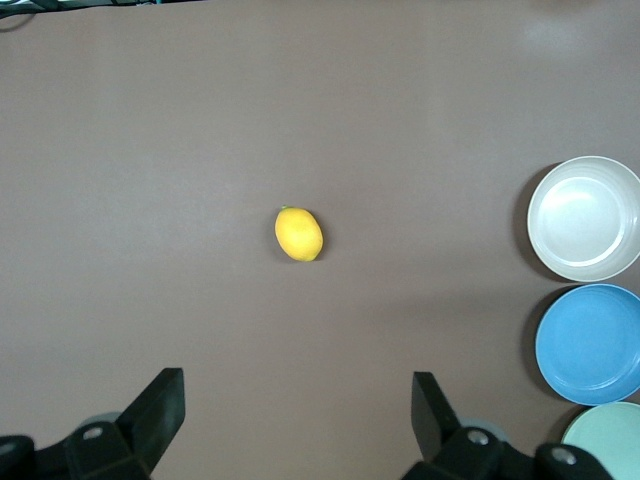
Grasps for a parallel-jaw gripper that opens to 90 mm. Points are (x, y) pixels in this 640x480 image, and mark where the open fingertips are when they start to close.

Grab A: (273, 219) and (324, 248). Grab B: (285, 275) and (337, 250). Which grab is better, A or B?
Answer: A

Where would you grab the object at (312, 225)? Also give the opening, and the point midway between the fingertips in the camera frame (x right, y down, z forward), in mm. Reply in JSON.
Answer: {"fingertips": [[272, 241], [326, 226]], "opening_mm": 85, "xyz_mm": [-36, -16, 588]}

